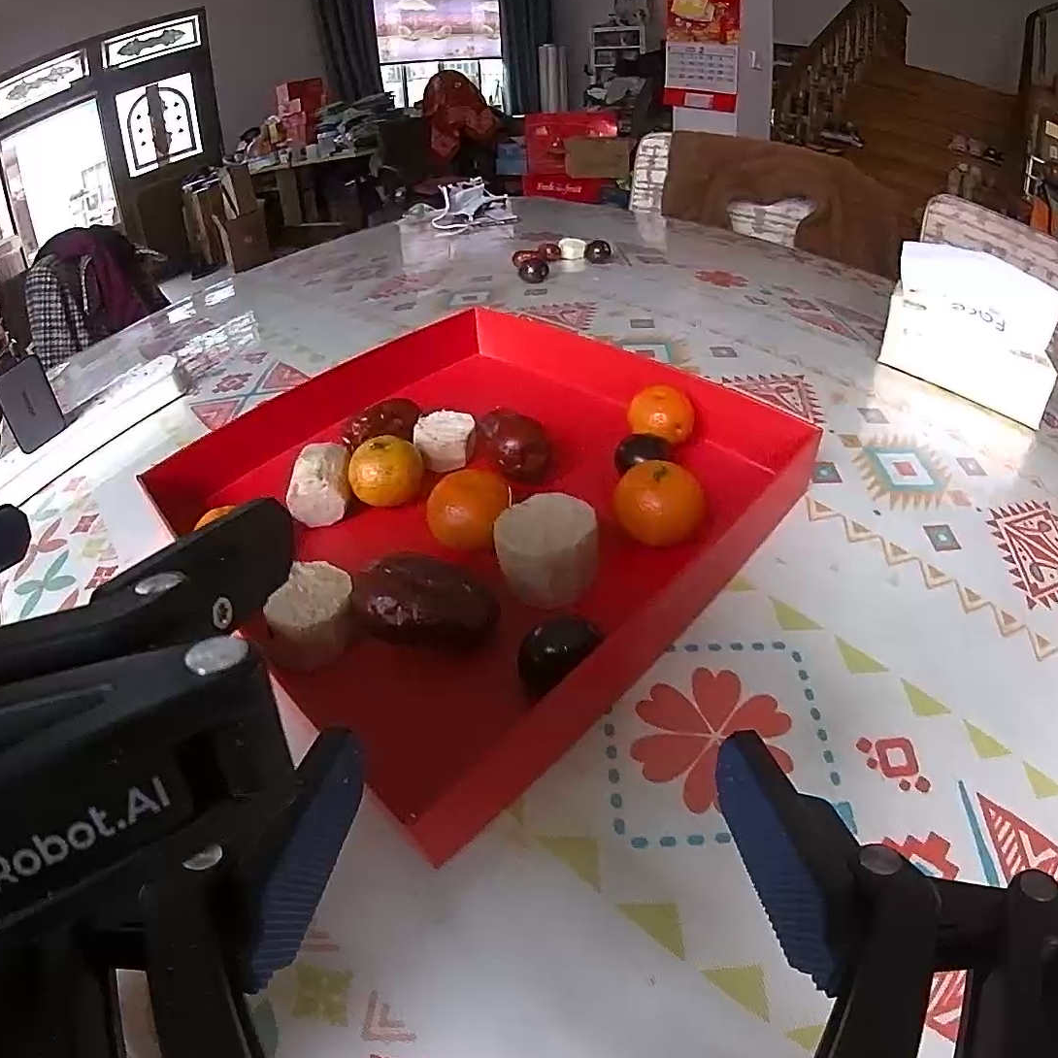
how far between the red box at x=451, y=734 and the orange at x=656, y=502
Answer in cm.
11.1cm

Looking at the picture, what's the actual width of the orange at x=656, y=502? Answer in cm.
3.4cm

What distance is there between the tissue box at x=937, y=340 and the dark round fruit at x=554, y=646? Answer in cm.
36.5cm

